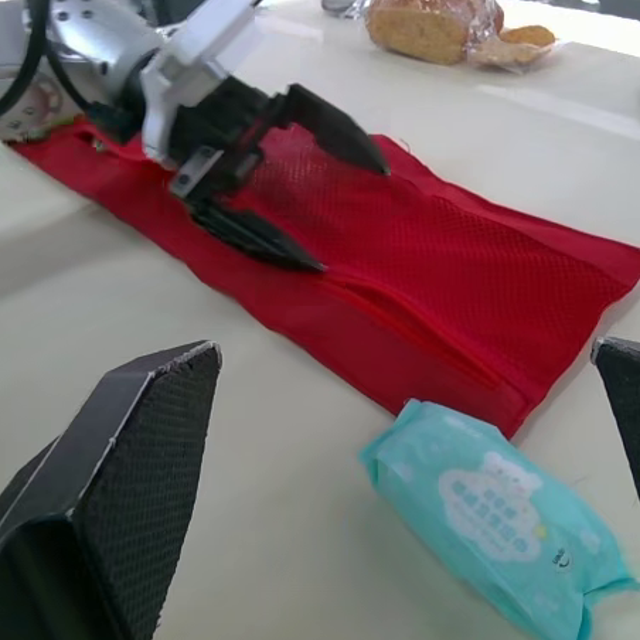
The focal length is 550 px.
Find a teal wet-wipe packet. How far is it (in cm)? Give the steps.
Pixel: (507, 527)
Edge pixels: (388, 430), (596, 601)
Apparent size = sqrt((596 - 388)^2 + (601 - 430)^2) = 269 px
Actual size: about 9.0 cm
Distance = focal length * actual size / apparent size = 550 * 9.0 / 269 = 18.4 cm
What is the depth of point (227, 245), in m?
0.325
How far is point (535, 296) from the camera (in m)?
0.284
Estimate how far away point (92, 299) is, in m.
0.302
